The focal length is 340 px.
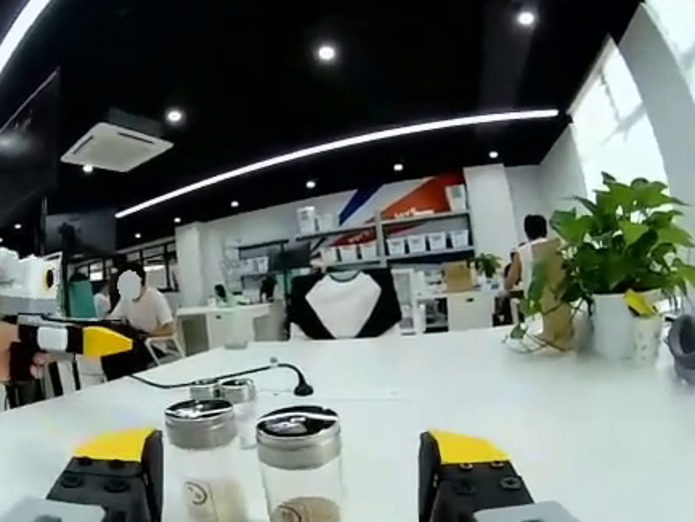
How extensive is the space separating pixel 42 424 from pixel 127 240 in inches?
230.77

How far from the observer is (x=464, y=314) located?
9.019ft

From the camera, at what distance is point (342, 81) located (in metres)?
3.001

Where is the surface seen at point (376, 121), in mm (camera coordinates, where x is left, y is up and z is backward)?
(-397, 1698, -3890)

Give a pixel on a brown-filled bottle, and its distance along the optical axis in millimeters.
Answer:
(302, 487), 169 millimeters

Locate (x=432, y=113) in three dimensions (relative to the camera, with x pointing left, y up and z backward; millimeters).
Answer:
(-1089, 1791, -3782)

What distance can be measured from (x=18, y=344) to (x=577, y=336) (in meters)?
0.942

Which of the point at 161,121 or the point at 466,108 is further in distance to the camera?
the point at 466,108

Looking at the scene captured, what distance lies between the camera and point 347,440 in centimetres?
39.0

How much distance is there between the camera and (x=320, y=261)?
5336mm

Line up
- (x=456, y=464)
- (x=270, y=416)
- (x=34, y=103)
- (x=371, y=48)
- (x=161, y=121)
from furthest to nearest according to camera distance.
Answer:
(x=161, y=121) → (x=371, y=48) → (x=34, y=103) → (x=270, y=416) → (x=456, y=464)

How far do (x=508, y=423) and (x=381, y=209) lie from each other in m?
5.058

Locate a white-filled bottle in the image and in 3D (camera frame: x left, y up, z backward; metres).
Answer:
[203, 471], at (0.098, -0.151, -0.192)

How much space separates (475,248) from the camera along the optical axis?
479.9 centimetres

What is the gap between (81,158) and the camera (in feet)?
8.403

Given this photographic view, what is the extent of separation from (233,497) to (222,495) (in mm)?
10

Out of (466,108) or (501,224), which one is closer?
(466,108)

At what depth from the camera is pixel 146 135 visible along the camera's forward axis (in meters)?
2.654

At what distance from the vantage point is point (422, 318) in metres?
2.789
